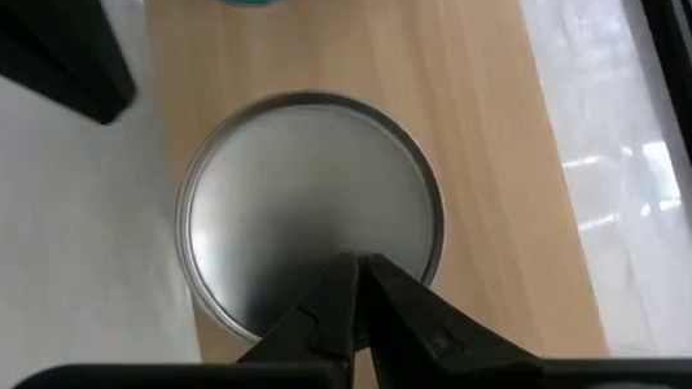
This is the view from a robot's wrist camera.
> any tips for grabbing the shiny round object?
grip it by the raised rim, since the smooth flat middle gives the fingers nothing to hold.
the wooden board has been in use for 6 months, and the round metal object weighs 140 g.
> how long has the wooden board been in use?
it's been in use for 6 months.
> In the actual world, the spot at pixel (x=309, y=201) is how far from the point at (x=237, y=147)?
About 0.9 inches
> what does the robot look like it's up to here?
it seems to be reaching its black gripper toward a round silver metal object, maybe to pick it up.
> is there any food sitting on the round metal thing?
no, its surface is empty.
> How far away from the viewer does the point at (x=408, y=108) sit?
About 8.4 inches
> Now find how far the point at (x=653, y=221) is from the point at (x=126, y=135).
About 12.9 inches
